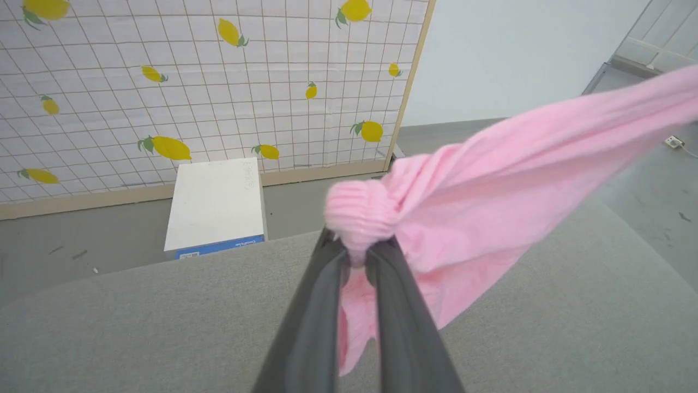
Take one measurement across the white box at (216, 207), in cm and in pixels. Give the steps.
True span ≈ 23.1 cm
Edges: (170, 212), (263, 202)
Apparent span = √((263 - 170)² + (212 - 202)²) = 94 px
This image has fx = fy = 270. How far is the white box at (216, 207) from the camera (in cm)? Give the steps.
Depth = focal length · true span / apparent span = 270 · 23.1 / 94 = 66.4 cm
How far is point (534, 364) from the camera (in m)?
0.315
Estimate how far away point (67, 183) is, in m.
0.710
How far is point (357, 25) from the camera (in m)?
0.634
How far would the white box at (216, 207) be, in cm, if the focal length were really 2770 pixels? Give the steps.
Depth = focal length · true span / apparent span = 2770 · 23.1 / 94 = 680.7 cm
